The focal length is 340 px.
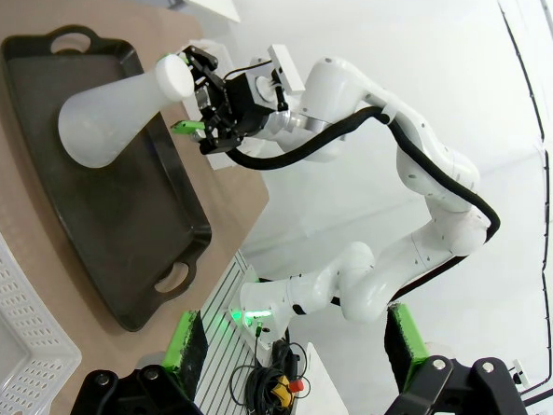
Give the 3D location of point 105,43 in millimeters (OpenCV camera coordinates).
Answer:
(-274, -263, 451)

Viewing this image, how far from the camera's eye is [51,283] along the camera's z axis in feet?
0.98

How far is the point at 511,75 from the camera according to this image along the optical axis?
1.24 metres

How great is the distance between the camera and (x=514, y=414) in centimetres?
6.2

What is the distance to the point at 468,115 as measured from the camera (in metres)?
1.38

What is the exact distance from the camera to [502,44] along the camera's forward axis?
1.19 metres

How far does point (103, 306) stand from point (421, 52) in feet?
5.07

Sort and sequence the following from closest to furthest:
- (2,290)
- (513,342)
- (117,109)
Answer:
(2,290) → (117,109) → (513,342)

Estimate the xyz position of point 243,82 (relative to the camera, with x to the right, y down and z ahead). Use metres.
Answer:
(-0.046, -0.176, 0.455)

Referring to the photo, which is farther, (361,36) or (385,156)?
(385,156)

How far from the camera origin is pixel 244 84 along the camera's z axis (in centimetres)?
45.4

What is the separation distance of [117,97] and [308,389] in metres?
1.26

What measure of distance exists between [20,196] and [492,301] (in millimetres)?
2140

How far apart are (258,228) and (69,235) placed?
5.108ft

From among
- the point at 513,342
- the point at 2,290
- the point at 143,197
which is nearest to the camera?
the point at 2,290

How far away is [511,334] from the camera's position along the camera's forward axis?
5.595ft

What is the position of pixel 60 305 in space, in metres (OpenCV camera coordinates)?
(-0.232, 0.103, 0.301)

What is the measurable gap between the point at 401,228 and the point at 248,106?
1.46m

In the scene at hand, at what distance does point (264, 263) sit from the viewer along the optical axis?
6.377 feet

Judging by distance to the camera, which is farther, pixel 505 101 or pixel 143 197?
pixel 505 101

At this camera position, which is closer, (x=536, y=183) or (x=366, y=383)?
(x=536, y=183)

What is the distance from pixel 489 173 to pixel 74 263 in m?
1.71

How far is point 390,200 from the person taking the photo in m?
1.67
